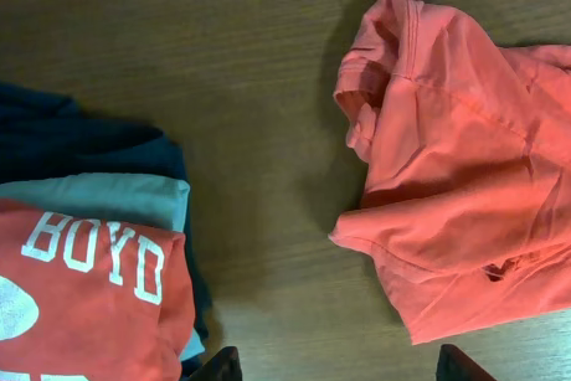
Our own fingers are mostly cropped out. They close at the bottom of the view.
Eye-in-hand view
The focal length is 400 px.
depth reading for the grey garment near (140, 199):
11.5 in
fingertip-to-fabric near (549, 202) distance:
12.0 in
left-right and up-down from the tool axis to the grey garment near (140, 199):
Left: 5.8 in, down: 1.6 in
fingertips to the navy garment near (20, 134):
14.5 in
